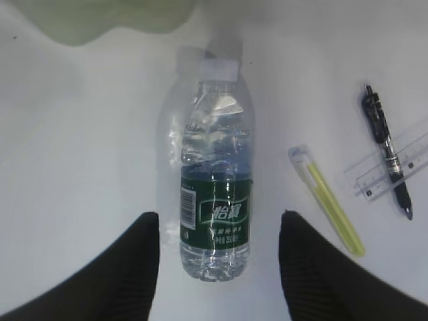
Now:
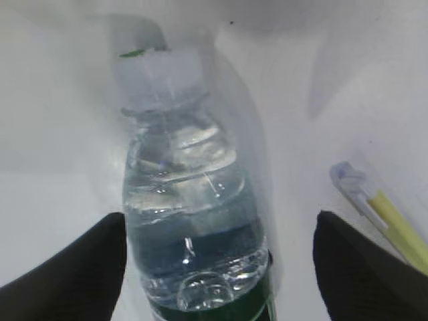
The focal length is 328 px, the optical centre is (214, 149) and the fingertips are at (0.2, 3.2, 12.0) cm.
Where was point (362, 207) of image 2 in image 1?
[303, 171]
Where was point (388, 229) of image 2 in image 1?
[316, 188]
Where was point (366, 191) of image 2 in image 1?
[307, 160]
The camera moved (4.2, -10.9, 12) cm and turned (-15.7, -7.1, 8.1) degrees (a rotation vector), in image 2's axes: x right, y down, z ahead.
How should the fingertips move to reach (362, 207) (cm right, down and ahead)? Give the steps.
Same point in image 1: (303, 171)
Lens distortion: small
Corrected for the turn = (303, 171) rotated by (15.7, 7.1, -8.1) degrees = (347, 62)
Parallax in y = 62 - 207 = -145 px
Pixels from centre = 62 - 149 = -87 px
Depth = (focal length · move down - pixels from centre · move ahead) / parallax = (328 · (-10.9) - (-87) · 12) / (-145) = (-3575.2 - (-1044)) / (-145) = -2531.2 / (-145) = 17.5 cm
Right of the camera = (x - centre x) · depth / focal length = (362 - 214) · 17.5 / 328 = 7.9 cm
Down from the camera = (y - centre y) · depth / focal length = (207 - 149) · 17.5 / 328 = 3.1 cm
From the fingertips = (right, down, depth) - fingertips = (7.9, 3.1, 17.5) - (0.2, 3.2, 12.0) = (7.7, -0.1, 5.5) cm
Between the fingers? no
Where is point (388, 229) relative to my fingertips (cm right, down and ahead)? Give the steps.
Same point in image 1: (316, 188)
Lens distortion: small
Corrected for the turn = (316, 188) rotated by (15.7, 7.1, -8.1) degrees = (362, 79)
Parallax in y = 79 - 229 = -150 px
Pixels from centre = 79 - 149 = -70 px
Depth = (focal length · move down - pixels from centre · move ahead) / parallax = (328 · (-10.9) - (-70) · 12) / (-150) = (-3575.2 - (-840)) / (-150) = -2735.2 / (-150) = 18.2 cm
Right of the camera = (x - centre x) · depth / focal length = (388 - 214) · 18.2 / 328 = 9.7 cm
Down from the camera = (y - centre y) · depth / focal length = (229 - 149) · 18.2 / 328 = 4.4 cm
From the fingertips = (right, down, depth) - fingertips = (9.7, 4.4, 18.2) - (0.2, 3.2, 12.0) = (9.5, 1.2, 6.2) cm
Between the fingers? no
